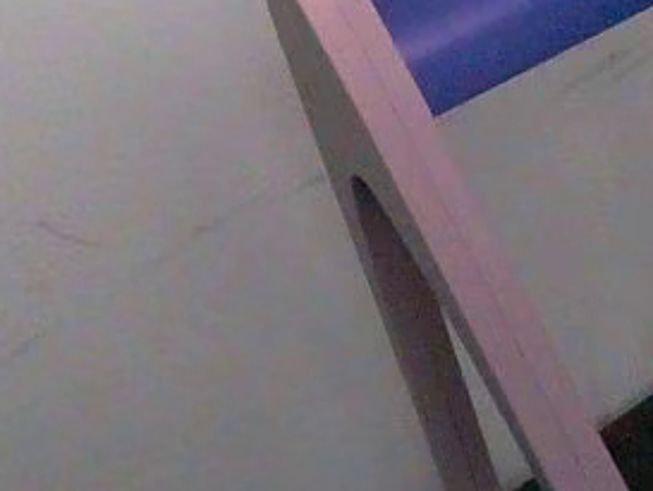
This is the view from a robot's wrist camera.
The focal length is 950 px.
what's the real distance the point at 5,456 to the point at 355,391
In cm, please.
14.4
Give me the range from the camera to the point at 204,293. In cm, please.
39.5
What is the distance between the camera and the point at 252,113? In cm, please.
38.1
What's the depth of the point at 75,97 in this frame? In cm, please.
36.3
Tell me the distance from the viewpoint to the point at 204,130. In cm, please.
37.8
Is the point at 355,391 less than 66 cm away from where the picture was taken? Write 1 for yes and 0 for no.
1
